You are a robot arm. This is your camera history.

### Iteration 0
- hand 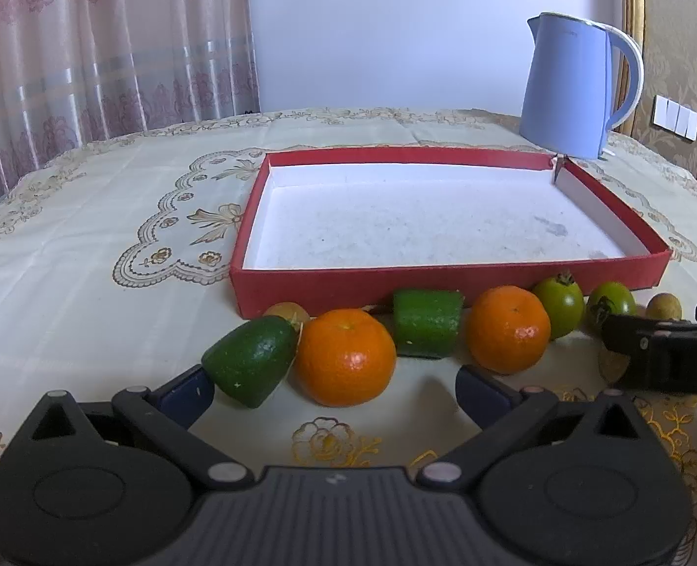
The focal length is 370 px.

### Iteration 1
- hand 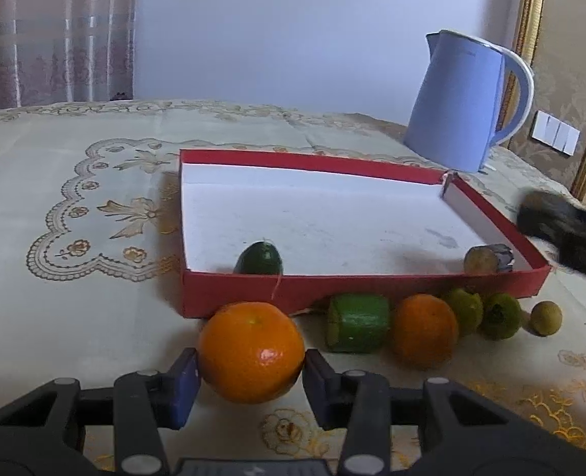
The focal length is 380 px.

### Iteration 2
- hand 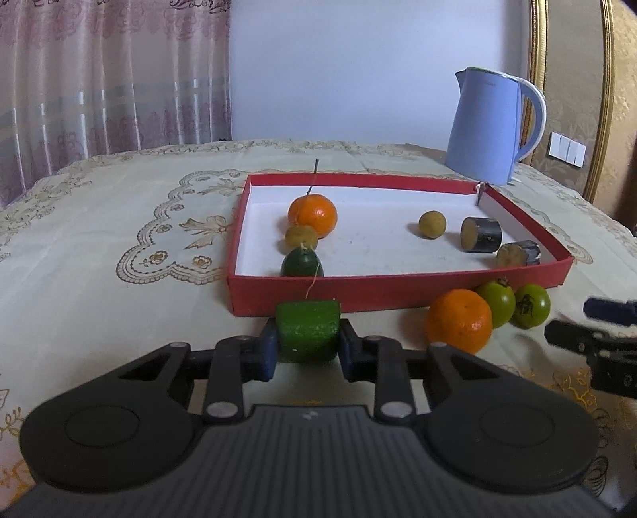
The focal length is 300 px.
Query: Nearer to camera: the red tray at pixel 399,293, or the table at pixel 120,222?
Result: The red tray.
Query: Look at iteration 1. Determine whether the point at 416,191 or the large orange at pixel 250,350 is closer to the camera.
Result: The large orange at pixel 250,350.
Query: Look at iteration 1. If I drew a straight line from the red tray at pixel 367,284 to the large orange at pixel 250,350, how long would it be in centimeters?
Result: 10.8 cm.
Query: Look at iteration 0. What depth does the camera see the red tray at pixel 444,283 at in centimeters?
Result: 18.4 cm.
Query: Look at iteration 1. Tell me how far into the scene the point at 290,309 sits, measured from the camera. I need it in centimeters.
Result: 21.5 cm.
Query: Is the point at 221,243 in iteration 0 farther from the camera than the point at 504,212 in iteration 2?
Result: No.
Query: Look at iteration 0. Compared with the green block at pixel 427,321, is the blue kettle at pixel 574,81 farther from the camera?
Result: Yes.
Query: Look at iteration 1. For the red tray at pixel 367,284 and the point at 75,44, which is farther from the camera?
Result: The point at 75,44.
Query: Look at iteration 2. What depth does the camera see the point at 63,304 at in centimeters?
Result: 17.2 cm.
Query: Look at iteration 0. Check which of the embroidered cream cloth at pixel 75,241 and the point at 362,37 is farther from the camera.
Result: The point at 362,37.
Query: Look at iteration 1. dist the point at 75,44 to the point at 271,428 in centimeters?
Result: 122.8 cm.
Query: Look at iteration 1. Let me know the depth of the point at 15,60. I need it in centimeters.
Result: 67.5 cm.
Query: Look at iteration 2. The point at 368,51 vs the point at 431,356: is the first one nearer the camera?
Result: No.
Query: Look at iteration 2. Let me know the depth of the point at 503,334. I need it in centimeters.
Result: 17.4 cm.
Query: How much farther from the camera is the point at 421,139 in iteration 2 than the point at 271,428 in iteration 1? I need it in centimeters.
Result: 90.8 cm.
